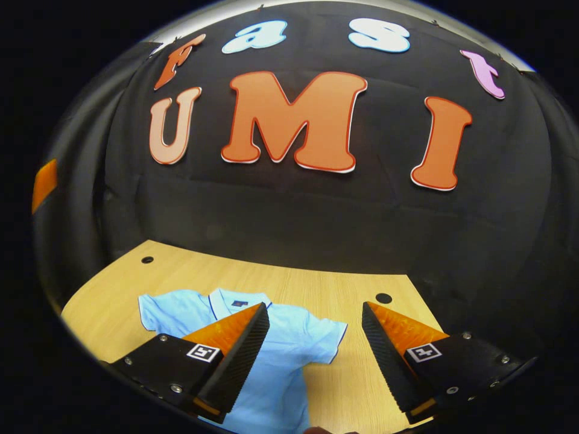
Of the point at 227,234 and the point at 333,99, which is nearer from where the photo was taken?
the point at 333,99

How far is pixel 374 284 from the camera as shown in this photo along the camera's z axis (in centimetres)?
51.7

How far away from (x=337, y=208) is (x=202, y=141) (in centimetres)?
43.7

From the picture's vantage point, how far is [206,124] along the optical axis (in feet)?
1.49

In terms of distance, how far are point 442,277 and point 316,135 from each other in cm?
64.6

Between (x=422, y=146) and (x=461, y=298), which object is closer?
(x=422, y=146)

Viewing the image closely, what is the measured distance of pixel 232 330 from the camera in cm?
9.9

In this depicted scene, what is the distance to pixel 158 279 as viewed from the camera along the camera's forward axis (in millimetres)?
467

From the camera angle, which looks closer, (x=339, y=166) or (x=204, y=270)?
(x=339, y=166)

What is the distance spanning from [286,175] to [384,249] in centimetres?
36.8

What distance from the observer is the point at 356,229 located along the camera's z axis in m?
0.50

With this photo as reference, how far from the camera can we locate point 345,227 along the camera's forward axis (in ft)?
1.66

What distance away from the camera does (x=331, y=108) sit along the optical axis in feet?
1.25

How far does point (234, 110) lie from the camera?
423mm

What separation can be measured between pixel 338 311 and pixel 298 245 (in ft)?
0.79

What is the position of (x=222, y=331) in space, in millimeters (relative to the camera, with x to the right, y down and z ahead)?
(-45, 80, 96)

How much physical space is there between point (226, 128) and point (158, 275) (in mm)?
535

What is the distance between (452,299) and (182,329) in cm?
81.8

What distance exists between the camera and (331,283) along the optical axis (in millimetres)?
533

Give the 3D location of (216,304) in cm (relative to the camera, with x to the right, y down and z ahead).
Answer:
(-18.6, 23.8, 40.5)

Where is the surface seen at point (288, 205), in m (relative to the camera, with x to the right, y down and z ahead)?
(-0.003, -0.033, 0.511)
